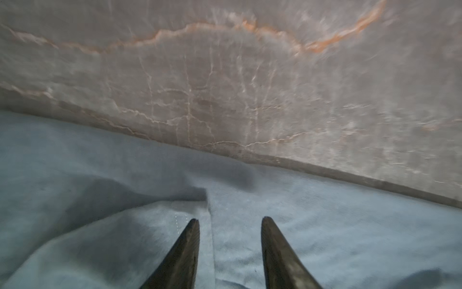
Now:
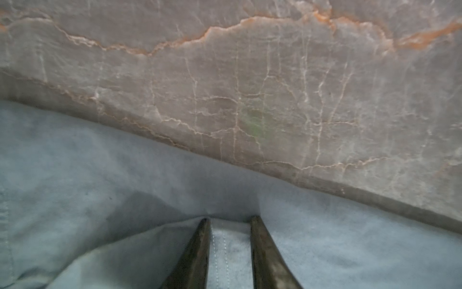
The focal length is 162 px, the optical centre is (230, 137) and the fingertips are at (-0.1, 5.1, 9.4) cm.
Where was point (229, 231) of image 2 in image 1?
[190, 209]
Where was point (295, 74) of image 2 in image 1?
[233, 70]
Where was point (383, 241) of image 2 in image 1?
[306, 195]
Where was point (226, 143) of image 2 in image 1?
[181, 129]
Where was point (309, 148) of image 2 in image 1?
[249, 129]
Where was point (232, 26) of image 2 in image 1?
[179, 30]
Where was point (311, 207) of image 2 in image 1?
[254, 175]
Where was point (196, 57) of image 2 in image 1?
[149, 55]
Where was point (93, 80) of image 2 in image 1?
[45, 76]
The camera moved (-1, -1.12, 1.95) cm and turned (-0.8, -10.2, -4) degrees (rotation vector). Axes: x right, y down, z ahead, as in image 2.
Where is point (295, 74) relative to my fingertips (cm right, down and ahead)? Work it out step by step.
Match in image 1: (233, 70)
Lens distortion: small
Corrected for the turn = (233, 70) rotated by (0.8, 10.2, 4) degrees = (267, 67)
Disparity in x = 267 - 295 = -28 px
Pixels from centre = 267 - 230 = 37 px
Depth = (focal length * move right - pixels from centre * move ahead) / disparity = (162 * (-1) - 37 * 1.95) / (-28) = (-162 - 72.15) / (-28) = -234.15 / (-28) = 8.4 cm
Right of the camera: about 3.4 cm
Down from the camera: about -3.1 cm
Offset = (right, down, depth) - fingertips = (3.4, -3.1, 8.4) - (-0.1, 5.1, 9.4) = (3.5, -8.2, -1.0) cm
Between the fingers? no
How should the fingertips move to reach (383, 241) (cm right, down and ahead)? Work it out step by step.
Match in image 1: (306, 195)
Lens distortion: small
Corrected for the turn = (306, 195) rotated by (0.8, 10.2, 4) degrees = (339, 205)
Disparity in x = 339 - 383 = -44 px
Pixels from centre = 339 - 230 = 109 px
Depth = (focal length * move right - pixels from centre * move ahead) / disparity = (162 * (-1) - 109 * 1.95) / (-44) = (-162 - 212.55) / (-44) = -374.55 / (-44) = 8.5 cm
Right of the camera: about 8.1 cm
Down from the camera: about 5.1 cm
Offset = (right, down, depth) - fingertips = (8.1, 5.1, 8.5) - (-0.1, 5.1, 9.4) = (8.2, 0.0, -0.9) cm
Between the fingers? no
